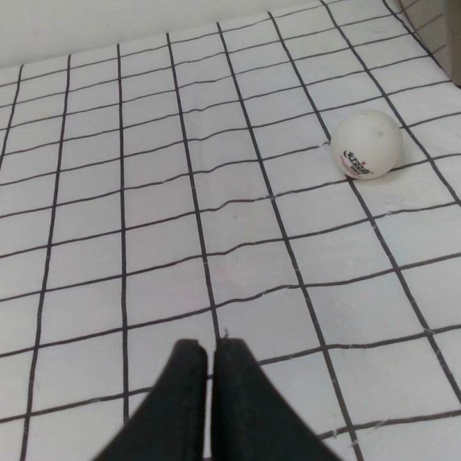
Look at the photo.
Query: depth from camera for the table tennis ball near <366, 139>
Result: Somewhere near 31.9 centimetres.
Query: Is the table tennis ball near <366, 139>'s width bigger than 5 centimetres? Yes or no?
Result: No.
